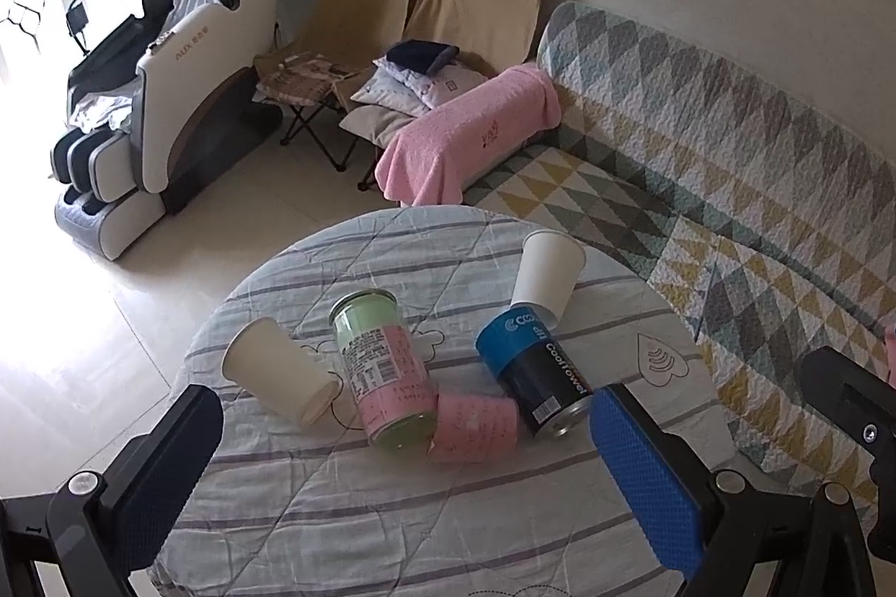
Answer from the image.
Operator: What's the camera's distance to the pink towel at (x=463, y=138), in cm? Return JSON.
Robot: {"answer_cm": 100.4}
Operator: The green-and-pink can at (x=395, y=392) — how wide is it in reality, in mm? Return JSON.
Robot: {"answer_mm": 61}
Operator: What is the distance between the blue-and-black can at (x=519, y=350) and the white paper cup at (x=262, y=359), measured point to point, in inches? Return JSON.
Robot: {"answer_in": 8.5}
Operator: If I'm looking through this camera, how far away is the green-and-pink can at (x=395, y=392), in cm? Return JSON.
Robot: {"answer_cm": 32.9}
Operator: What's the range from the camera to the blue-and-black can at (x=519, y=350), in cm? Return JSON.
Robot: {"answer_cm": 36.1}
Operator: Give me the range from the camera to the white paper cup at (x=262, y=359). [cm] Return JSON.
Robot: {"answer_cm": 35.3}
